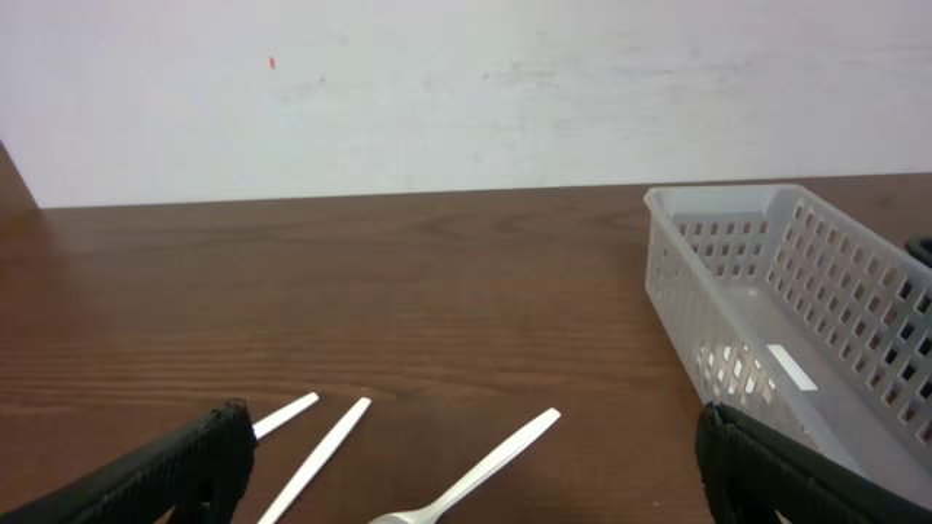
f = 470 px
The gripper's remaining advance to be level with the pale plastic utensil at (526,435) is 6 inches.
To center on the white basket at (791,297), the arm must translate right.
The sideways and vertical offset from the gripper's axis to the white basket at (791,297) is 10 inches right and 5 inches down.
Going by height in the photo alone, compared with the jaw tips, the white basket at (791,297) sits higher.
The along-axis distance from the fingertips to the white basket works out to 10 inches.
